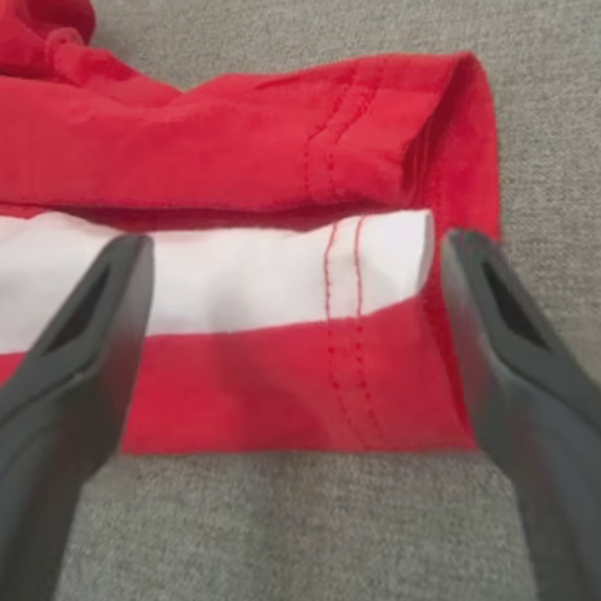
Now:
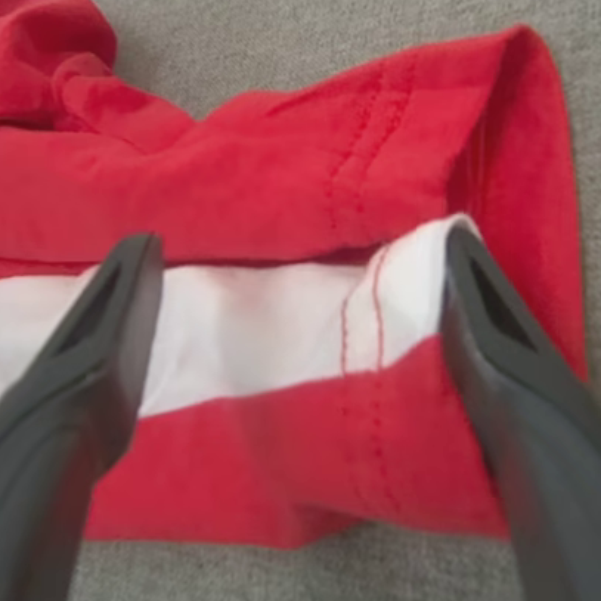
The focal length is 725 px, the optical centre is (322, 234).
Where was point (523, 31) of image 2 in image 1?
[470, 59]
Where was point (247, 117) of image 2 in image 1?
[234, 93]
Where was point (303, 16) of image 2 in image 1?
[273, 32]
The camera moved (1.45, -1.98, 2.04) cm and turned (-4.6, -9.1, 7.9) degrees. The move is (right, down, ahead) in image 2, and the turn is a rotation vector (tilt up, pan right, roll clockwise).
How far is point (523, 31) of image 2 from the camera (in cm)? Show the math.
In image 1: (470, 59)
Lens distortion: small
Without the rotation = (470, 59) rotated by (4.6, 9.1, -7.9) degrees = (568, -42)
Disparity in y = -42 - 31 = -73 px
Pixels from centre = -42 - 234 = -276 px
Depth = (focal length * move down - pixels from centre * move ahead) / disparity = (725 * (-1.98) - (-276) * 2.04) / (-73) = (-1435.5 - (-563.04)) / (-73) = -872.46 / (-73) = 12.0 cm
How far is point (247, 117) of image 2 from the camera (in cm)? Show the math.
In image 1: (234, 93)
Lens distortion: small
Without the rotation = (234, 93) rotated by (4.6, 9.1, -7.9) degrees = (326, 39)
Disparity in x = 326 - 247 = 79 px
Pixels from centre = 326 - 322 = 4 px
Depth = (focal length * move right - pixels from centre * move ahead) / disparity = (725 * 1.45 - 4 * 2.04) / 79 = (1051.25 - 8.16) / 79 = 1043.09 / 79 = 13.2 cm
